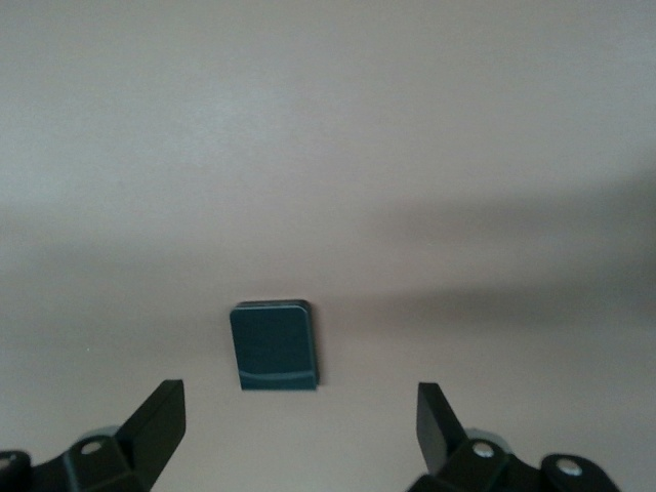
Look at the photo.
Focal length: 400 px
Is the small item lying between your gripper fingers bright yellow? No, it's a dark blue-green.
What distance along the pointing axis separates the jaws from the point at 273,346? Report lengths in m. 0.188 m
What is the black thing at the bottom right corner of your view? It is one of your own gripper fingers, with round metal screws or pins in it.
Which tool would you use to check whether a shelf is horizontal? A spirit level
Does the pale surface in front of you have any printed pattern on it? No, it looks plain, with only soft shadows and patches of light across it.
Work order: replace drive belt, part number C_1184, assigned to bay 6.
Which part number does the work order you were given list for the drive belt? C_1184
